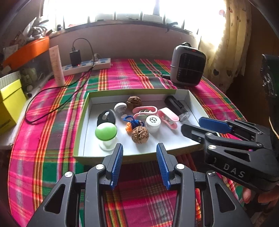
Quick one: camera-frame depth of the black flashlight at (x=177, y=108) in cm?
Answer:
22 cm
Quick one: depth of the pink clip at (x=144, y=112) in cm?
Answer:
20 cm
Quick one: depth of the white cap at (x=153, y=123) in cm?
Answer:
18 cm
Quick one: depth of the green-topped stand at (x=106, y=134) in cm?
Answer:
15 cm
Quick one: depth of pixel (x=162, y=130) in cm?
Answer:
20 cm
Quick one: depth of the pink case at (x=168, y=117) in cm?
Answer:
20 cm
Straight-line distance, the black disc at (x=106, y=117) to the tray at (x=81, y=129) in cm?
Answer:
5 cm
